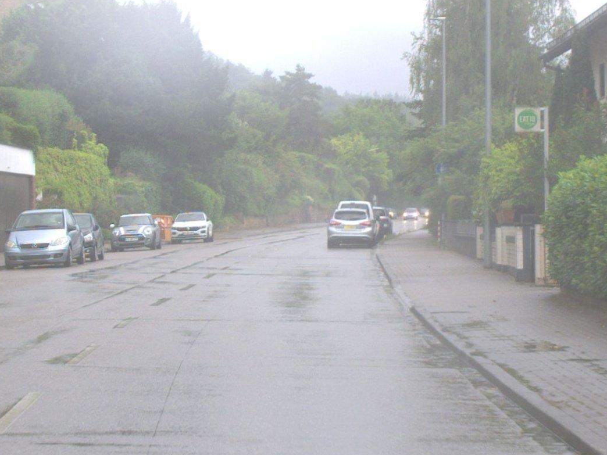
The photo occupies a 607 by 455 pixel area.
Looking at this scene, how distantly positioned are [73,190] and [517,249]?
34.6 meters

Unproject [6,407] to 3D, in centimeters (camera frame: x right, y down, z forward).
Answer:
(-221, 133, 1475)

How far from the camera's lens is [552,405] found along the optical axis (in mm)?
15278

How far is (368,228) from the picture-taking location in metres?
76.3

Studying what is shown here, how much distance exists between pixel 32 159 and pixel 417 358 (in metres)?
51.6

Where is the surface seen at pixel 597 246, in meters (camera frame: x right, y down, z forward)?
(4.15, 0.26, 28.37)

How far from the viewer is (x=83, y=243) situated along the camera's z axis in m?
52.7

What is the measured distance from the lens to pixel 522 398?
15.8m

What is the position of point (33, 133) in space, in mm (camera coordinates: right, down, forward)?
(-9923, -3420, 72888)

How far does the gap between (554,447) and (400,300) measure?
17463mm

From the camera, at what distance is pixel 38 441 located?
498 inches

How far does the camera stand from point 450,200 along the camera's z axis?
260 ft

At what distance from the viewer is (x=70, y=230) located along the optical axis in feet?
173

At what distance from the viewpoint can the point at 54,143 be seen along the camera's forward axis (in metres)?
73.7

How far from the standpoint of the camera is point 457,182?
74579mm
